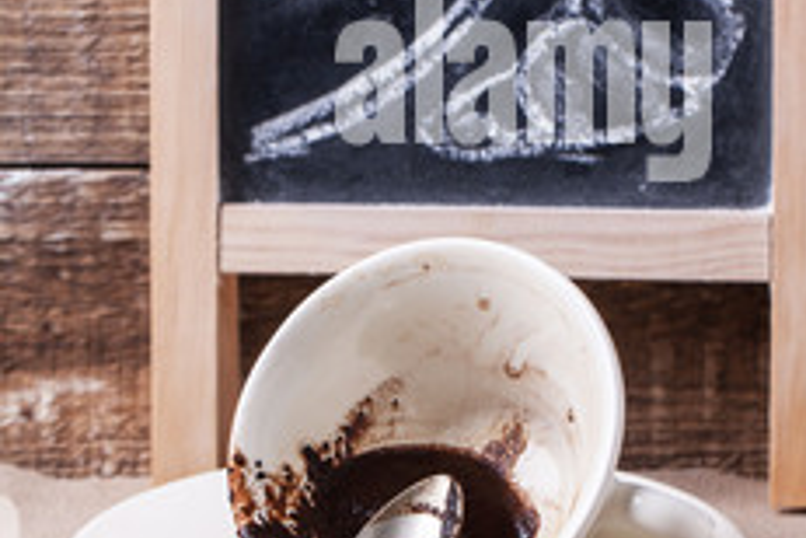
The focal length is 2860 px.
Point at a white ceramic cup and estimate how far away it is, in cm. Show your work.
Pixel: (451, 393)
Edge pixels: (280, 326), (615, 462)
Apparent size = sqrt((615 - 280)**2 + (462 - 326)**2) = 362 px
Physical size ~ 8.4 cm
Depth = focal length * physical size / apparent size = 2860 * 8.4 / 362 = 66.4 cm
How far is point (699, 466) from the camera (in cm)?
78.7
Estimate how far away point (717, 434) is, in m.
0.79
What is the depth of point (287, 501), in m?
0.65
